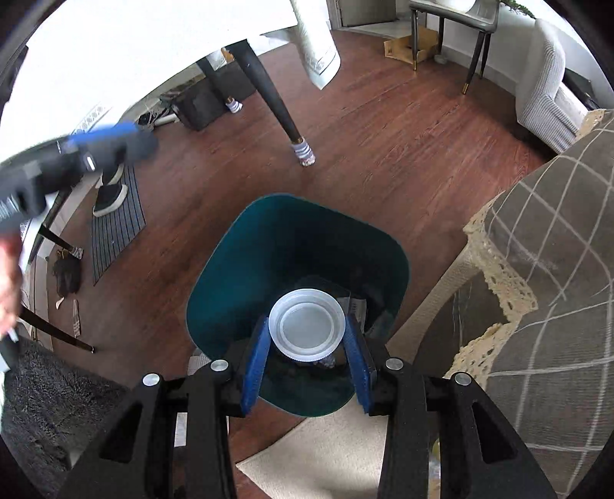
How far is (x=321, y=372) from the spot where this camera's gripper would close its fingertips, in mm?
365

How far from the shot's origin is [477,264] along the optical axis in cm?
19.3

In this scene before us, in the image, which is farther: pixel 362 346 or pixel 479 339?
pixel 479 339

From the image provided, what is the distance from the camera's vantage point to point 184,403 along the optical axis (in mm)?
63

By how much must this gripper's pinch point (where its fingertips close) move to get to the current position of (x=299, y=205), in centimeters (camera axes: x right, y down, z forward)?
(-0.9, -10.4, 16.5)

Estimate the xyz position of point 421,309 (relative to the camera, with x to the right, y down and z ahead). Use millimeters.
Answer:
(252, 111, 465)

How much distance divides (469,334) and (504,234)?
255 millimetres

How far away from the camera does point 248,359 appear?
0.085m

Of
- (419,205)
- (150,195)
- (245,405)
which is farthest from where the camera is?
(150,195)

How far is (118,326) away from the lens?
1.950 feet

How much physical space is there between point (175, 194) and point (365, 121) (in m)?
0.728

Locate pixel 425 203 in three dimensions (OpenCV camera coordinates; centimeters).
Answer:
(31.8, -14.7, 56.2)

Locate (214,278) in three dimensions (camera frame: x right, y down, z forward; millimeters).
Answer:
(-121, 27, 295)

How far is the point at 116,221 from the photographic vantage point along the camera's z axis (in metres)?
0.777

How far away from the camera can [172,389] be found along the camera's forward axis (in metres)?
0.067

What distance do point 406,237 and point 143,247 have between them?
83.1cm

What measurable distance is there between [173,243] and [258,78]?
539mm

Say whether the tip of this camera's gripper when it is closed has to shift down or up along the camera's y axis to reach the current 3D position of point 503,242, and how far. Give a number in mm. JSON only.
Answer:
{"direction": "up", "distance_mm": 50}

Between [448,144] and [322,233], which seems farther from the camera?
[448,144]

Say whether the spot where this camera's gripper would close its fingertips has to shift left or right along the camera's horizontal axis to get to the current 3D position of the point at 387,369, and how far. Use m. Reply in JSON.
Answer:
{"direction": "right", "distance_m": 0.028}

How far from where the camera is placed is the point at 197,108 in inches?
30.18

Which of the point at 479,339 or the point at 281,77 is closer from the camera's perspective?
the point at 479,339

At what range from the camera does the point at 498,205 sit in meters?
0.159

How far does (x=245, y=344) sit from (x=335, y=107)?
0.924 m

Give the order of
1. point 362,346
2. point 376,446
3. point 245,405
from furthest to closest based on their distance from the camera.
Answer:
point 376,446, point 362,346, point 245,405

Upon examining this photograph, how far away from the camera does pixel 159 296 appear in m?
0.602

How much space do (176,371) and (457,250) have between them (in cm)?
79.4
